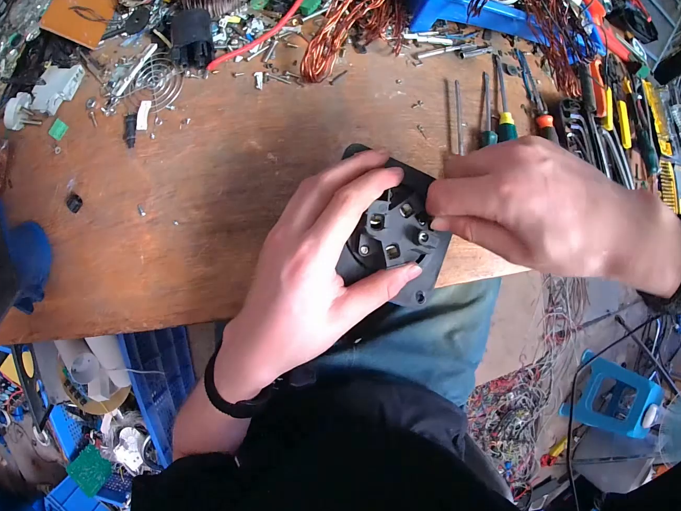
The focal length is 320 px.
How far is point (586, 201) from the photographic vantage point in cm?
14.4

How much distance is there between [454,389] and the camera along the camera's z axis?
19.74 inches

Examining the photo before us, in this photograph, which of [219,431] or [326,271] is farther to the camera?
[219,431]

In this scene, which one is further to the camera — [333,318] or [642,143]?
[642,143]

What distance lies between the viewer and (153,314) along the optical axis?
0.289 metres

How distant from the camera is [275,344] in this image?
21.3cm

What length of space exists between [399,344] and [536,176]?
1.363 feet

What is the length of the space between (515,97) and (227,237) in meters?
0.406

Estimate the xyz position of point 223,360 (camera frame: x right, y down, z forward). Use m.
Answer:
(-0.100, 0.085, 0.245)

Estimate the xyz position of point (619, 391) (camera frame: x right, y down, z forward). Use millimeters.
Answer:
(1565, 759, 1162)

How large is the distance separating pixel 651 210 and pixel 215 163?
36.6 cm

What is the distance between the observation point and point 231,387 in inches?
9.18

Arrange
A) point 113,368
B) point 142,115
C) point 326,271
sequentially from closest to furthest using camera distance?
point 326,271 < point 142,115 < point 113,368

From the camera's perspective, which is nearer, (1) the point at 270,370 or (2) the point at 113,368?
(1) the point at 270,370

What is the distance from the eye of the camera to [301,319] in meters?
0.207

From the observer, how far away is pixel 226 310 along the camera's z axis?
30.5 cm

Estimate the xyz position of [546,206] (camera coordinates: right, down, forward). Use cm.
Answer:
(11.5, -2.9, 15.2)

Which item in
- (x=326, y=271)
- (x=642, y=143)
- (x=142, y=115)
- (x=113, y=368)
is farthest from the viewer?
(x=113, y=368)

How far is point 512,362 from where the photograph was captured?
3.715ft

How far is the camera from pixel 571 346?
3.840ft

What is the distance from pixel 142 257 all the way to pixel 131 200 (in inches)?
2.37

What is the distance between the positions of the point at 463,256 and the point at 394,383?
219 mm

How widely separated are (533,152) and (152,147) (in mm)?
338
